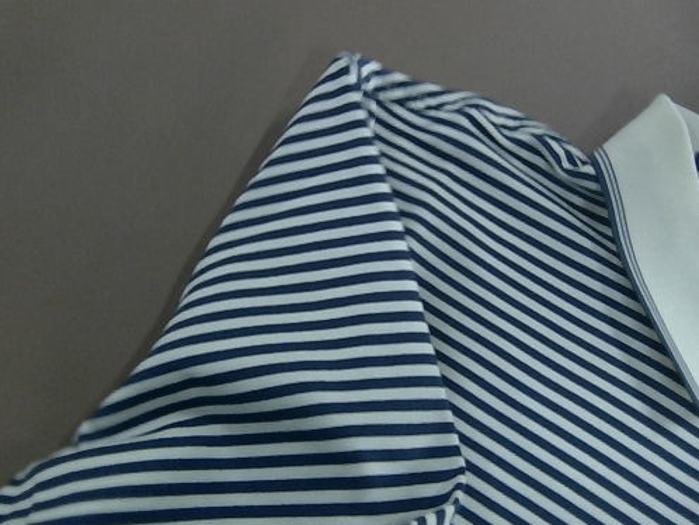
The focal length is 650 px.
**Question:** Quick one: depth of the point at 47,201 in meters? Return JSON.
**Answer:** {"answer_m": 0.207}

**Question:** Depth reading at the point at 247,134 in meters? Return JSON.
**Answer:** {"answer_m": 0.227}

**Question:** The point at 223,451 is how far from the camera in meters? Return JSON.
**Answer:** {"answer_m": 0.177}

**Question:** Please give distance of the point at 247,134 from the point at 65,160. [meters] Return JSON.
**Answer:** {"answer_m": 0.060}

**Question:** Is the point at 65,160 less than 0.12 meters out from the lens? Return JSON.
**Answer:** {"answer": false}

**Question:** The point at 100,357 is how far from the camera in meters? Return JSON.
**Answer:** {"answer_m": 0.195}

**Question:** what is distance of the point at 479,515 to the camera
[meters] Return JSON.
**Answer:** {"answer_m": 0.192}

